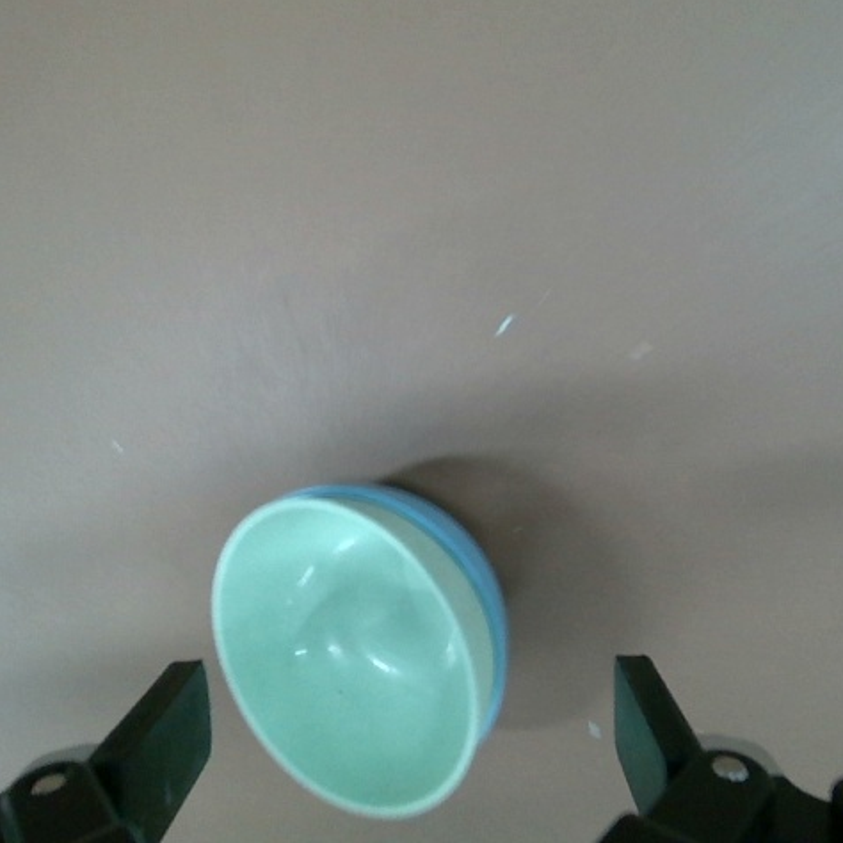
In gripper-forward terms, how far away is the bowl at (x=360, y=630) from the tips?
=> 6.0 in
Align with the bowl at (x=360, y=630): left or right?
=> left
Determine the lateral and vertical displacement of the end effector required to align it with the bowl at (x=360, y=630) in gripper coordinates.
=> left 1.3 in, then down 2.2 in
